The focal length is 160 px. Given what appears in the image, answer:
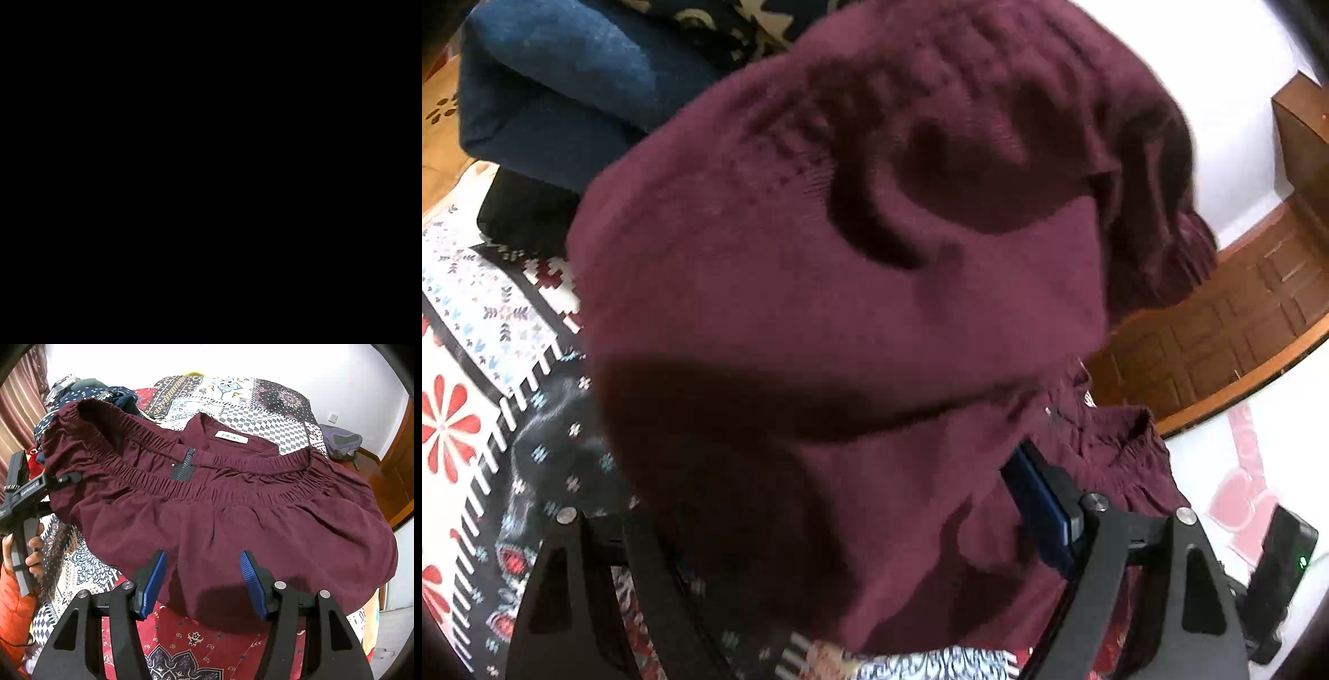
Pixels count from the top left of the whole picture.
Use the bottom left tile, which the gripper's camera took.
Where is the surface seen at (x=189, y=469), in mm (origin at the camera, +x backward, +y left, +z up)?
(-227, 19, 67)

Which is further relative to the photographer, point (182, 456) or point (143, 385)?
point (143, 385)

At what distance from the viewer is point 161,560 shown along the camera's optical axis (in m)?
0.10

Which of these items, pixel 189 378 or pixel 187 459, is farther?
pixel 189 378

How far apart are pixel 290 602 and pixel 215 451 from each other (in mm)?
243

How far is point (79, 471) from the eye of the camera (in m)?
0.16

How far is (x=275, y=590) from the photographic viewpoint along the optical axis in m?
0.07

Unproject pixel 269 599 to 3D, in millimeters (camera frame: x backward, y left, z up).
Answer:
(-65, -33, -41)

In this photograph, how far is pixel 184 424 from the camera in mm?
310

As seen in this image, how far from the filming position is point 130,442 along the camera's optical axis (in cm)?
21.8

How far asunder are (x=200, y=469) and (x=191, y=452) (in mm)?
35

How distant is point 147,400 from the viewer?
443 millimetres

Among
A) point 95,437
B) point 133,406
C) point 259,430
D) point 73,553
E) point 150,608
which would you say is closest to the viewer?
point 150,608

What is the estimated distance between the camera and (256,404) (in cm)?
40.7

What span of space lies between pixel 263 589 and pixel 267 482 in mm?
168

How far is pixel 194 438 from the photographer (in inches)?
9.90

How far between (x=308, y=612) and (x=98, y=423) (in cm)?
29.6
